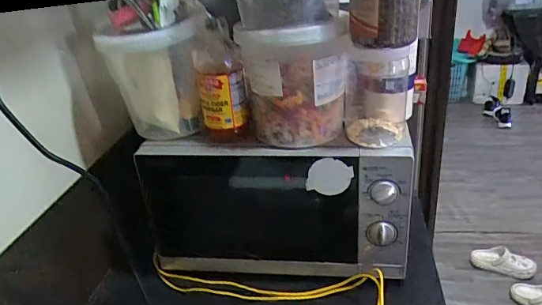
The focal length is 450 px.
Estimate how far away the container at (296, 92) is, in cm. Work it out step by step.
Opposite edges: (289, 27), (289, 148)
Physical size ≈ 18.1 cm
Apparent size = 148 - 27 = 121 px
Distance from the camera = focal length * physical size / apparent size = 450 * 18.1 / 121 = 67.3 cm
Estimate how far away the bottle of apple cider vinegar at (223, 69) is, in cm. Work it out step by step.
Opposite edges: (207, 13), (228, 139)
Physical size ≈ 20.1 cm
Apparent size = sqrt((228 - 207)^2 + (139 - 13)^2) = 128 px
Distance from the camera = focal length * physical size / apparent size = 450 * 20.1 / 128 = 70.7 cm
